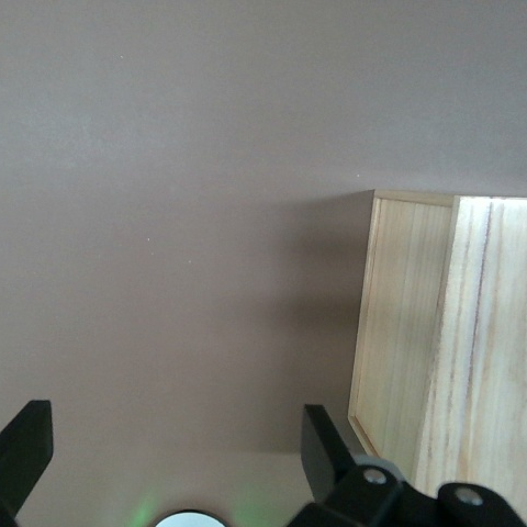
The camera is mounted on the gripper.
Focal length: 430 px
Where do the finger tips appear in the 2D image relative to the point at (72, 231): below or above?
Below.
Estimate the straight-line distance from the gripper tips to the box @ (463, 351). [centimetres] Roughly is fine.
Roughly 35 centimetres.
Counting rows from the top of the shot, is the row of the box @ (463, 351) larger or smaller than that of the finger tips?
Smaller.
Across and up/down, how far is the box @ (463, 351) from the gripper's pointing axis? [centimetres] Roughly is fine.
26 centimetres to the right; 4 centimetres down.
